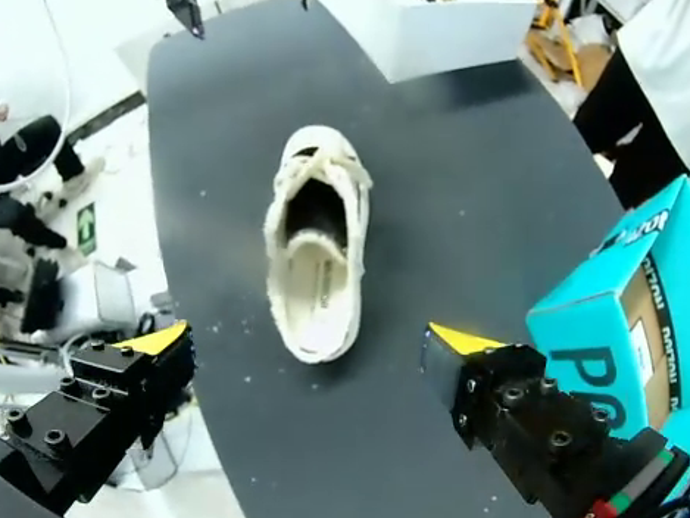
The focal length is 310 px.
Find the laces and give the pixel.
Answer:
[319,171]

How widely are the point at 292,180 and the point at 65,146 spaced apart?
4.926 feet

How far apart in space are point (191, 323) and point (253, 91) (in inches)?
13.74

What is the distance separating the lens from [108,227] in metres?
1.15

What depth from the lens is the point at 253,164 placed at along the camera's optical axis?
38.0 centimetres

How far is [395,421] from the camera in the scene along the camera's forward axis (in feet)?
0.98

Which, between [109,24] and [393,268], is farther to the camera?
[109,24]

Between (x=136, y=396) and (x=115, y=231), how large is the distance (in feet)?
4.83

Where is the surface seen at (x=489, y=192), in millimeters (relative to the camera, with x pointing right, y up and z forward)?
(191, 81, 370)

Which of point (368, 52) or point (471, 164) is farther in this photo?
point (368, 52)

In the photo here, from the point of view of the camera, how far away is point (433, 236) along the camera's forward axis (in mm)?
355

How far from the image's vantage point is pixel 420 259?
13.67 inches

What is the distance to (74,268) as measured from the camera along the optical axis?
106.4 cm

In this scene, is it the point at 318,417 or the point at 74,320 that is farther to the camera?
the point at 74,320

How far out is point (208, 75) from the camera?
42.9 cm

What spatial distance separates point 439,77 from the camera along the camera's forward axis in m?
0.42

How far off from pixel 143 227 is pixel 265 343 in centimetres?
115.4

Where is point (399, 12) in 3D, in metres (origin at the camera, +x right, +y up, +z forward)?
(0.077, 0.294, 0.287)
